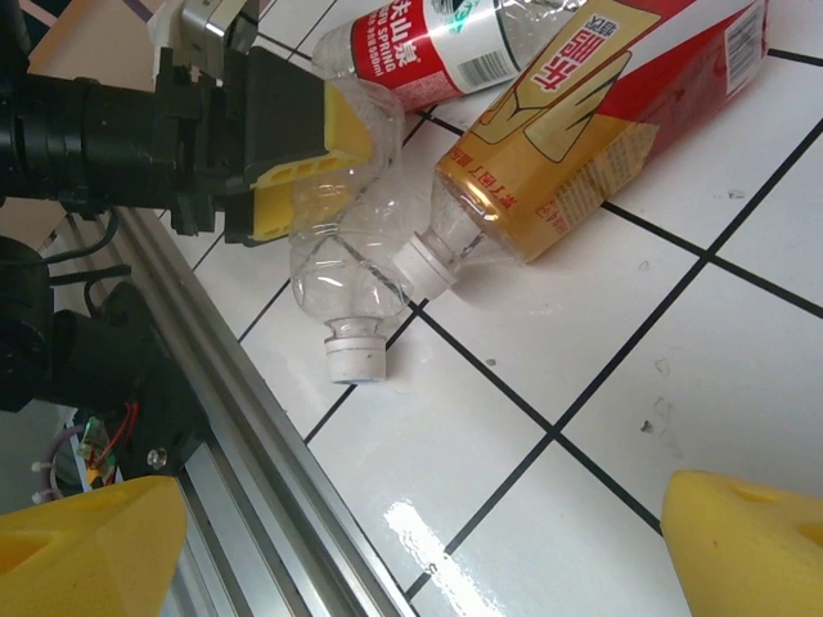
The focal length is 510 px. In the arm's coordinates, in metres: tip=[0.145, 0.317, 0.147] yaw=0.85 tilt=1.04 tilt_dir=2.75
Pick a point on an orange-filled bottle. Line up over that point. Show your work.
Orange-filled bottle: pixel (635, 70)
Where the gripper would land: (591, 543)
Error right in the image ≈ 0.061 m
Error up in the image ≈ 0.161 m
Image right, in the arm's axes = (cos(yaw), sin(yaw)) = (cos(0.85), sin(0.85)) = (0.660, 0.751)
Image up, in the arm's axes = (-sin(yaw), cos(yaw)) = (-0.751, 0.660)
Move = error right × image right + error up × image up = 0.061 × (0.660, 0.751) + 0.161 × (-0.751, 0.660) = (-0.081, 0.152) m
Target = tip + move = (0.145, 0.317) + (-0.081, 0.152) = (0.064, 0.469) m
Length of the move = √((-0.081)² + 0.152²) = 0.172 m
Already lined up (within 0.02 m)? 0.172 ≥ 0.02, so no
